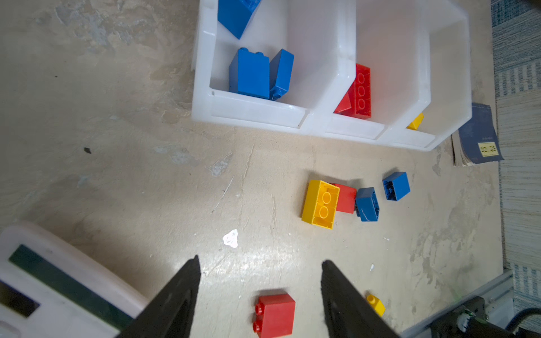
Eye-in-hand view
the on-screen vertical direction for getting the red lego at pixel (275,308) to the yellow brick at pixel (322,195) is up
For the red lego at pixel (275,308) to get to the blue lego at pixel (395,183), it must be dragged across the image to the right.
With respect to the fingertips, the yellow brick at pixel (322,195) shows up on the right side of the frame.
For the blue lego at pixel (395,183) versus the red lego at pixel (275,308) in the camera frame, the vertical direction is up.
